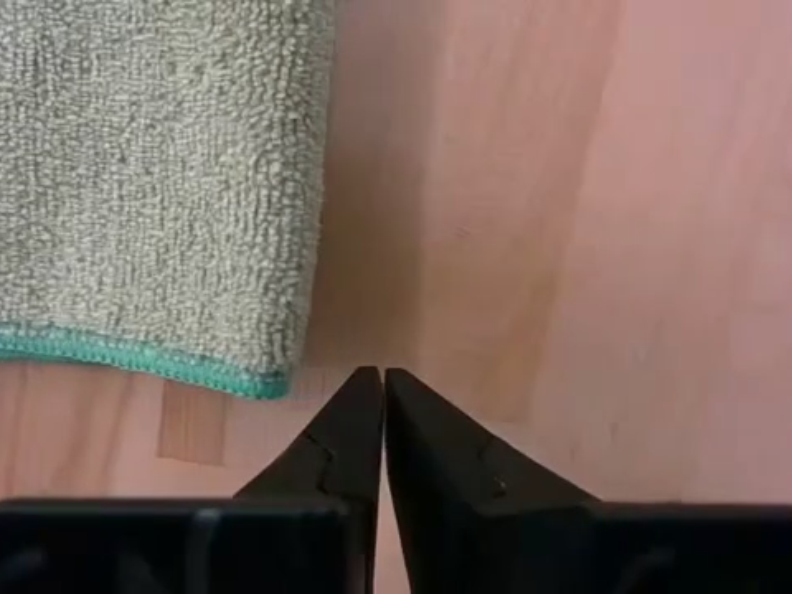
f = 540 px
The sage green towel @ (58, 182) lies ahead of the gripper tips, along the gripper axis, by 1.9 cm.
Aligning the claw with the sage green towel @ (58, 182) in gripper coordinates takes 7.1 cm to the left and 4.1 cm up.
